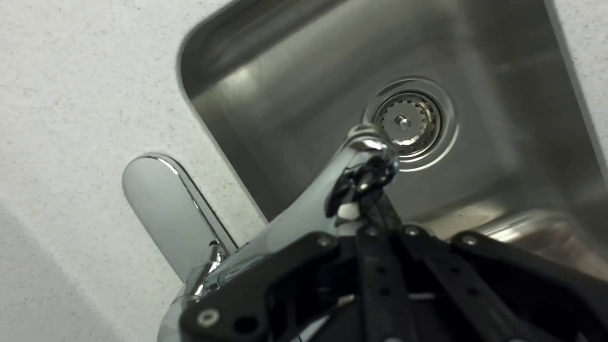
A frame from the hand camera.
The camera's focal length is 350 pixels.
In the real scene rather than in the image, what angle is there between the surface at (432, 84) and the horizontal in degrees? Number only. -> 17
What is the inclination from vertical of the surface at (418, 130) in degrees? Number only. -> 85
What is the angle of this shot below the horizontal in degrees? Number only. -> 71
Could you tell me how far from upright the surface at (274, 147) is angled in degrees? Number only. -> 79
